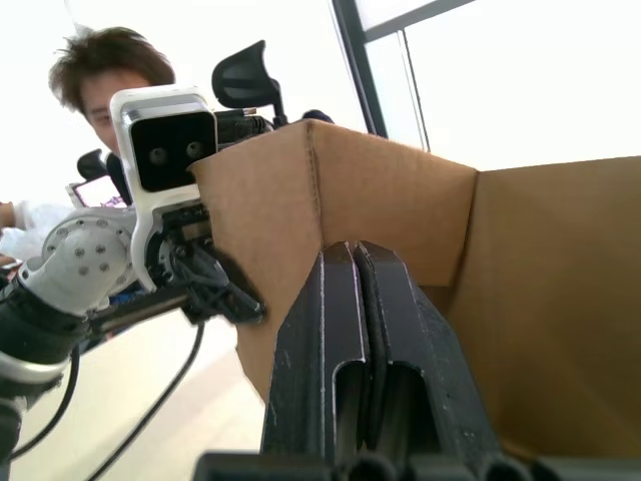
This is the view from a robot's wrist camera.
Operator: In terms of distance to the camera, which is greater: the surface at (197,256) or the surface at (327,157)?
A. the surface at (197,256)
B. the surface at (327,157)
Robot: A. the surface at (197,256)
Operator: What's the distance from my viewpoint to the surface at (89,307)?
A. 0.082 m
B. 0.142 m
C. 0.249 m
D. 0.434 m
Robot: C. 0.249 m
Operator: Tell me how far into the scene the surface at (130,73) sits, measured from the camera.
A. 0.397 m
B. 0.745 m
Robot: B. 0.745 m
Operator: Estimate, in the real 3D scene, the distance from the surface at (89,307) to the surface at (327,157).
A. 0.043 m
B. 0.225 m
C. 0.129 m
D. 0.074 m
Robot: B. 0.225 m
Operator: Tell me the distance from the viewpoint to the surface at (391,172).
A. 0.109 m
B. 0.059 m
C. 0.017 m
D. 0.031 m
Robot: A. 0.109 m
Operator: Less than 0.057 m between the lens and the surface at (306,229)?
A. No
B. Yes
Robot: A. No
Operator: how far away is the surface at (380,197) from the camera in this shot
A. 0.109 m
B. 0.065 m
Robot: A. 0.109 m
